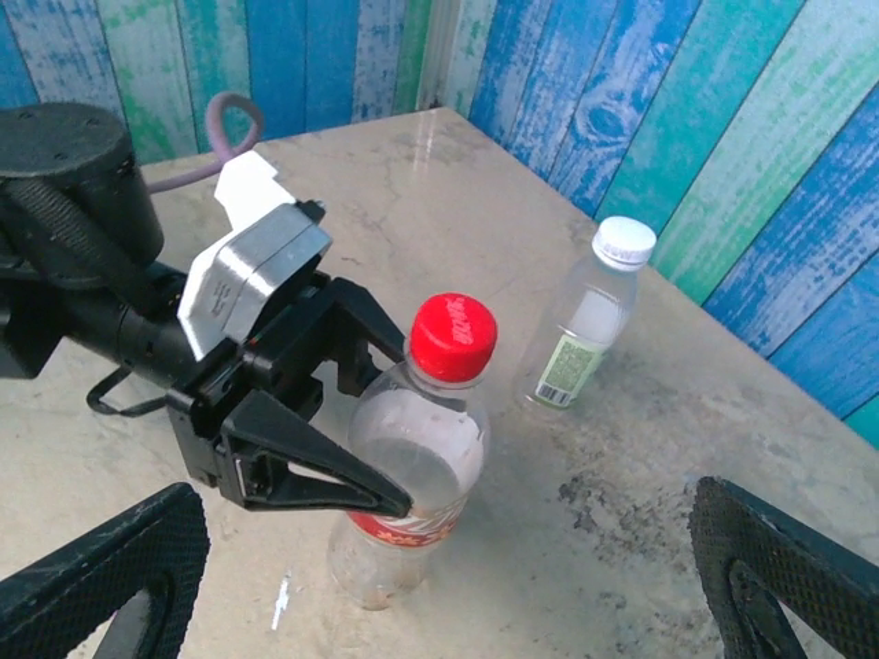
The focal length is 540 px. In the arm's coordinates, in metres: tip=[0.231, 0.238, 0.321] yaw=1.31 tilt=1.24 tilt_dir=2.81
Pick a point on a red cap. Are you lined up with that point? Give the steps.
Red cap: pixel (453, 337)
Spot straight below the gripper: below the picture
Offset right in the picture ≈ 0.009 m
Offset up in the picture ≈ 0.078 m
Picture right, in the arm's axes = (cos(yaw), sin(yaw)) = (cos(1.31), sin(1.31)) = (0.258, 0.966)
Picture up, in the arm's axes = (-sin(yaw), cos(yaw)) = (-0.966, 0.258)
Move = offset right · picture right + offset up · picture up = 0.009 · (0.258, 0.966) + 0.078 · (-0.966, 0.258) = (-0.073, 0.029) m
Goal = tip + move = (0.231, 0.238) + (-0.073, 0.029) = (0.158, 0.267) m
Distance to move = √((-0.073)² + 0.029²) = 0.079 m
Lined up (within 0.02 m)? 0.079 ≥ 0.02, so no
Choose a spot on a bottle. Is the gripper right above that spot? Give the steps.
Bottle: pixel (419, 422)
Spot straight below the gripper: below the picture
Offset right in the picture ≈ 0.005 m
Offset up in the picture ≈ 0.075 m
Picture right, in the arm's axes = (cos(yaw), sin(yaw)) = (cos(1.31), sin(1.31)) = (0.258, 0.966)
Picture up, in the arm's axes = (-sin(yaw), cos(yaw)) = (-0.966, 0.258)
Move = offset right · picture right + offset up · picture up = 0.005 · (0.258, 0.966) + 0.075 · (-0.966, 0.258) = (-0.071, 0.024) m
Goal = tip + move = (0.231, 0.238) + (-0.071, 0.024) = (0.160, 0.262) m
Distance to move = √((-0.071)² + 0.024²) = 0.075 m
Lined up (within 0.02 m)? 0.075 ≥ 0.02, so no
